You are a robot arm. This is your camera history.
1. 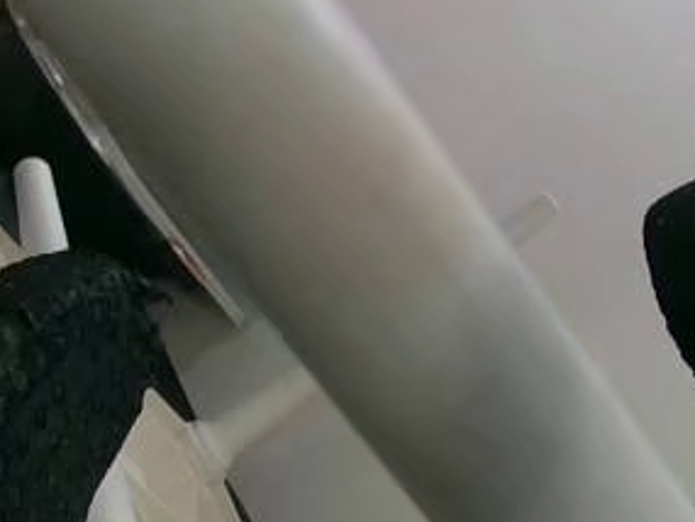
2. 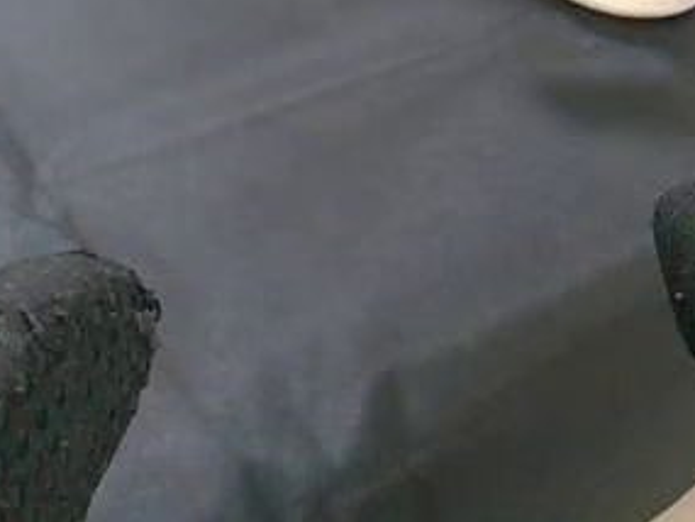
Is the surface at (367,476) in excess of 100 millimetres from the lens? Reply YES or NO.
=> YES.
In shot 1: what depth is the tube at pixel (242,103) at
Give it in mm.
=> Around 80 millimetres.
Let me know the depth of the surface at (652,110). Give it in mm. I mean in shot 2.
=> It's about 238 millimetres away.
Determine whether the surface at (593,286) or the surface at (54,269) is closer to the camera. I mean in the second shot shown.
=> The surface at (54,269) sits closer.
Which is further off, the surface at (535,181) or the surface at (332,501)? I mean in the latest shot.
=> It would be the surface at (535,181).
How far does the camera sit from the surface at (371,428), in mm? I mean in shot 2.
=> Its depth is about 180 millimetres.
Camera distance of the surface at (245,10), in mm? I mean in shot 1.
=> About 79 millimetres.
